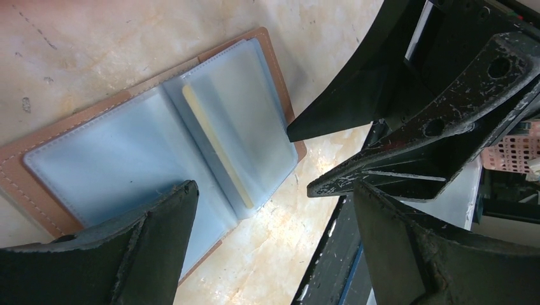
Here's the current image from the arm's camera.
Please tell me the depth of the brown cover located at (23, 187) as seen from the camera. Answer in centimeters. Roughly is fine.
I'd say 11 cm.
From the jaws, how far left or right is the brown cover, in centimeters? Roughly is fine.
Looks like 10 cm left.
